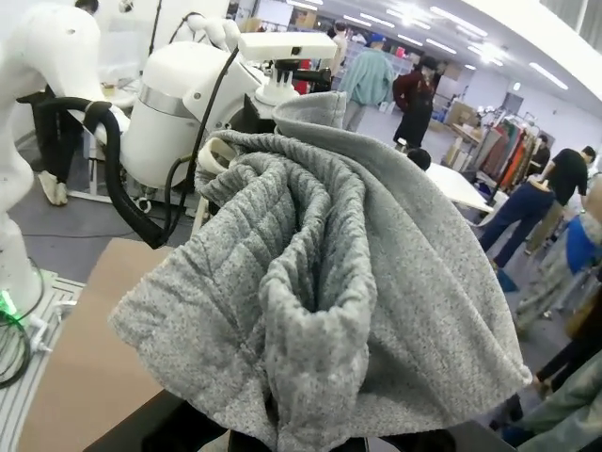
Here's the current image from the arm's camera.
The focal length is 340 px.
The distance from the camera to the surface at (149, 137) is 0.30 metres.
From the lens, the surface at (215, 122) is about 0.27 metres away.
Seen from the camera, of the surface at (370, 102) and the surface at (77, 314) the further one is the surface at (370, 102).
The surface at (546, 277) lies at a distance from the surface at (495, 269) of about 0.90 metres.
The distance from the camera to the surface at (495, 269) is 2.92 metres.
